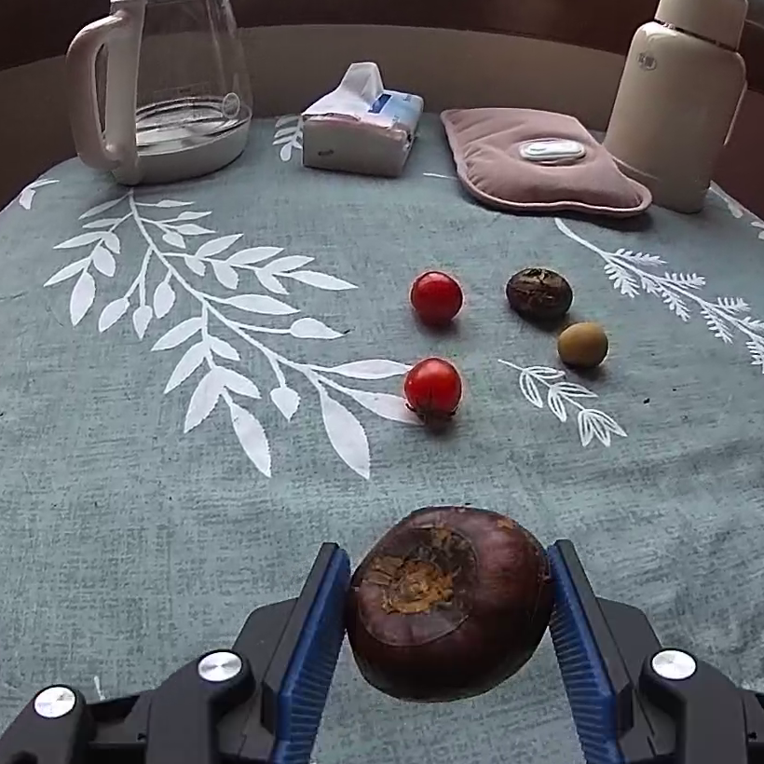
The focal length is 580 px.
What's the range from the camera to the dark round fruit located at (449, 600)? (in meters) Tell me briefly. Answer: Roughly 0.101 metres.
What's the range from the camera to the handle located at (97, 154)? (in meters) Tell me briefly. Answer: Roughly 0.370 metres.
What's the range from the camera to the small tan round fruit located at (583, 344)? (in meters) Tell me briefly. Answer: Roughly 0.308 metres.
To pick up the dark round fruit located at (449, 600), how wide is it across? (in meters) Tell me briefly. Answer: It's about 0.039 metres across.
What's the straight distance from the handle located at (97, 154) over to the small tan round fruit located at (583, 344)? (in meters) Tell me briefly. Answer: approx 0.403 metres
